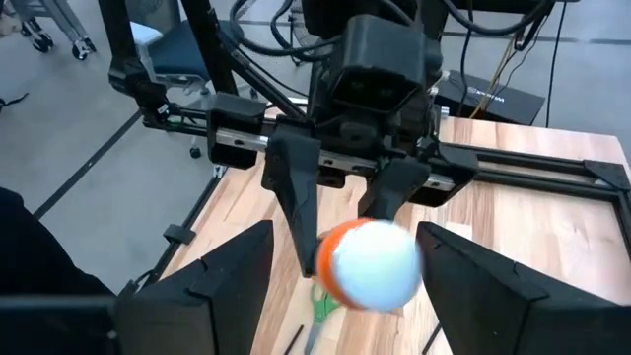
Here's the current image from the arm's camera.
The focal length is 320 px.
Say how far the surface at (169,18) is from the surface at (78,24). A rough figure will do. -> 162 centimetres
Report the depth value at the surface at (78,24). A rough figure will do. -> 271 centimetres
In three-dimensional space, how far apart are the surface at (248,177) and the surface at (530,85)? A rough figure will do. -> 219 centimetres
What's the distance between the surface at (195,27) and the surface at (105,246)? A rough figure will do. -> 147 centimetres
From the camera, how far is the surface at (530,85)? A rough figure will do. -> 209 centimetres
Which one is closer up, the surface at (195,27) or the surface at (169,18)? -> the surface at (195,27)
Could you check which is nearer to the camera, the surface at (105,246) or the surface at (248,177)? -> the surface at (248,177)
